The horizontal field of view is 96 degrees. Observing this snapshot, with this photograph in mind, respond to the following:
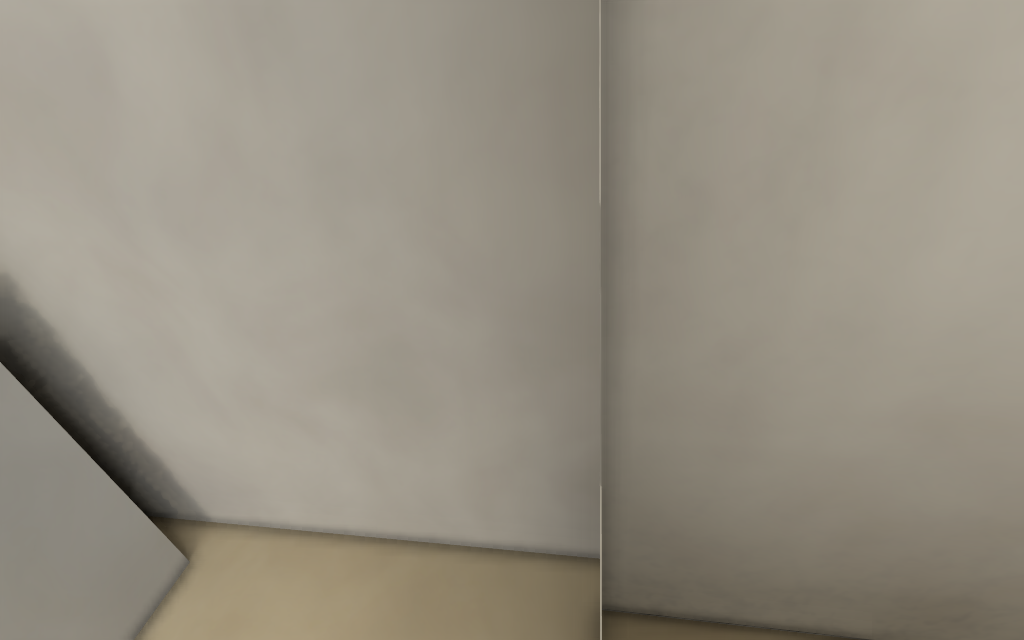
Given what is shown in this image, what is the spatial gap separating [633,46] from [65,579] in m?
1.228

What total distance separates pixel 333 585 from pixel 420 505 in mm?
270

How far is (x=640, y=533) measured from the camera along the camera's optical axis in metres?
0.741

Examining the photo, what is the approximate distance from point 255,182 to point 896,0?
667 mm

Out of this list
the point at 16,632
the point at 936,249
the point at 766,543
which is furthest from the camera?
the point at 16,632

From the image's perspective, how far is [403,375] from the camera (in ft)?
2.494

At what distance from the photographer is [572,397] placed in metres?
0.730

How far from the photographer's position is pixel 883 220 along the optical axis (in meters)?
0.411

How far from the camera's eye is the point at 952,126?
0.363 meters

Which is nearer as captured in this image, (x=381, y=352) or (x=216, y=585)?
(x=381, y=352)

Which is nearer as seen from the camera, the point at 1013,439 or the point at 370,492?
the point at 1013,439

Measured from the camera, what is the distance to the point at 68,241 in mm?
705

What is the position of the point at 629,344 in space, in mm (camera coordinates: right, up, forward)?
(136, -28, 531)

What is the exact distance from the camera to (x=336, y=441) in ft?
2.929

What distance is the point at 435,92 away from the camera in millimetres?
502

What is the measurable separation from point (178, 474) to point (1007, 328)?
1437mm

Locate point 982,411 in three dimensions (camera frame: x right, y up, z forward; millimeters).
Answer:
(522, -102, 510)

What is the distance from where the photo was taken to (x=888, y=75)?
35.1 centimetres

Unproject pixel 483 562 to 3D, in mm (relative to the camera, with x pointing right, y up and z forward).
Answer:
(-63, -532, 1008)

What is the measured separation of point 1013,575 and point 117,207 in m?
1.387

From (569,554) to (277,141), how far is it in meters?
0.942

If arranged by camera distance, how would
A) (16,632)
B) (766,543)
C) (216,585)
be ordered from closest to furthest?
1. (766,543)
2. (16,632)
3. (216,585)

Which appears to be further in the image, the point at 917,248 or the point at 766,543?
the point at 766,543
